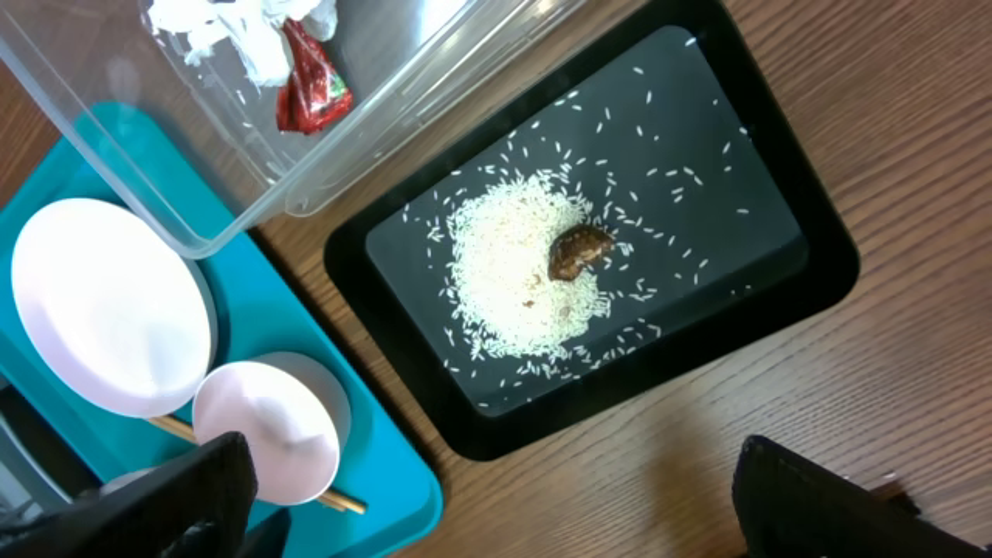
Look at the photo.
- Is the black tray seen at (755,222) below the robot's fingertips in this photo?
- No.
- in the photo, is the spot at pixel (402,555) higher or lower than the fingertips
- Lower.
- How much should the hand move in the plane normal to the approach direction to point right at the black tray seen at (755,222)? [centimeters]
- 15.6 cm right, 2.3 cm down.
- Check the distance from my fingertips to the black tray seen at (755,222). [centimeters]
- ~26.7 cm.
